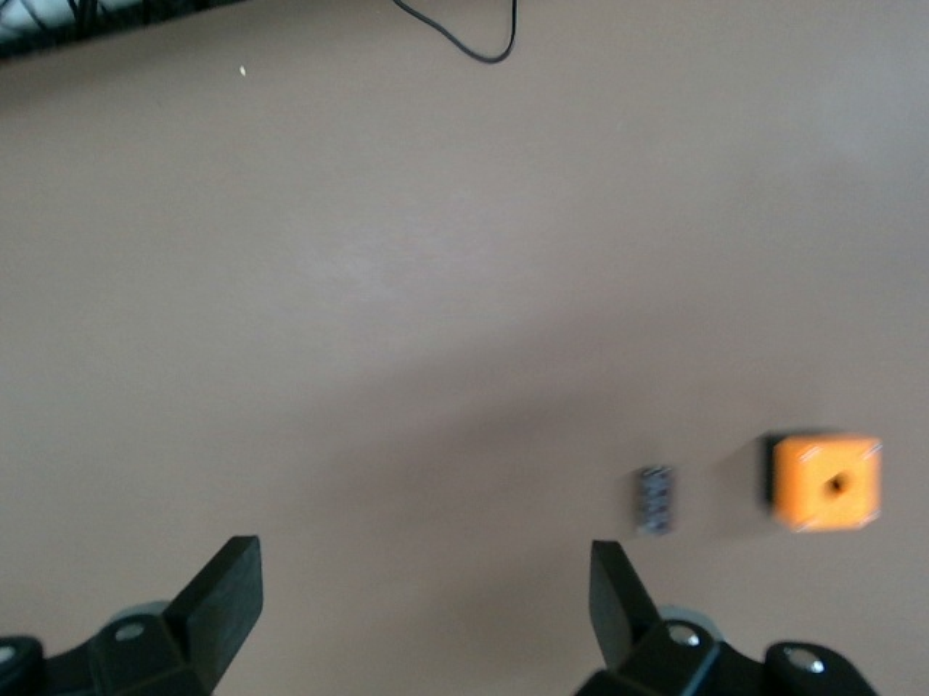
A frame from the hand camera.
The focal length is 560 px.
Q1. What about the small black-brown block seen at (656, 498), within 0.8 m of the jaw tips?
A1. Yep

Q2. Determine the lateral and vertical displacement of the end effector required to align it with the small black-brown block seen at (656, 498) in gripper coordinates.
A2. 0.200 m to the right, 0.130 m down

